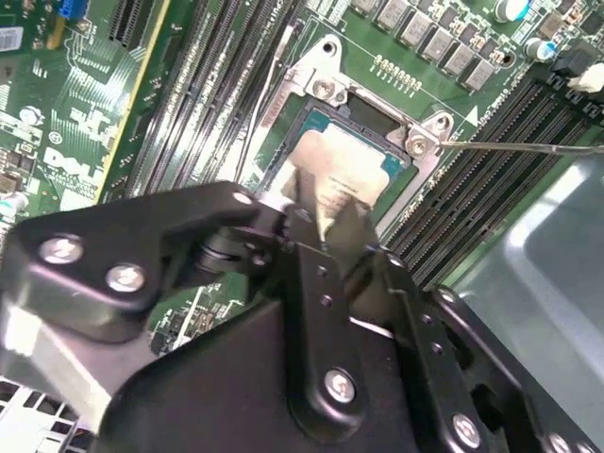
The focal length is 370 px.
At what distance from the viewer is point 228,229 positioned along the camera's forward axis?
10.2cm

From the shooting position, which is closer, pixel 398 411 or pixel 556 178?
pixel 398 411

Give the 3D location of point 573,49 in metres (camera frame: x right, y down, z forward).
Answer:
(0.099, -0.064, 0.134)

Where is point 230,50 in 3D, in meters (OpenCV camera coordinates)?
(-0.027, -0.066, 0.142)

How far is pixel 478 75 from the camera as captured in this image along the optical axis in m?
0.14

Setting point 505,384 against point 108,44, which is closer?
point 505,384

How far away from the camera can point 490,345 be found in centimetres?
10.2

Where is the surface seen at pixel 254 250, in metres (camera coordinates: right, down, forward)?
(-0.013, 0.007, 0.107)

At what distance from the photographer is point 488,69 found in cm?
14.0

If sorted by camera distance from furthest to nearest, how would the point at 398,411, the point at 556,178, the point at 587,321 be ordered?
the point at 556,178, the point at 587,321, the point at 398,411

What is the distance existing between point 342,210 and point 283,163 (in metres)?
0.03

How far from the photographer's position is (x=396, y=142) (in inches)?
6.29

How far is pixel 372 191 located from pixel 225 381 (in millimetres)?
119

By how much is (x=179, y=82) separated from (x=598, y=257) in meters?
0.18

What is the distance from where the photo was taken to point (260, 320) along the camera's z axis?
76mm

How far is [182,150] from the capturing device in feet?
0.53

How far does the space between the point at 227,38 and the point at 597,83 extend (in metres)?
0.14

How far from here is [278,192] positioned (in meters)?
0.16

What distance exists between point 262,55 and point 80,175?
0.323 ft

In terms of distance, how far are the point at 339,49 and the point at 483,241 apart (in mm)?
116

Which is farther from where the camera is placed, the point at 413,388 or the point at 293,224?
the point at 293,224

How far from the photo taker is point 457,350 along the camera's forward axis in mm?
106

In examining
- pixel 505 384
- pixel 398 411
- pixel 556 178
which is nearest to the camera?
pixel 398 411
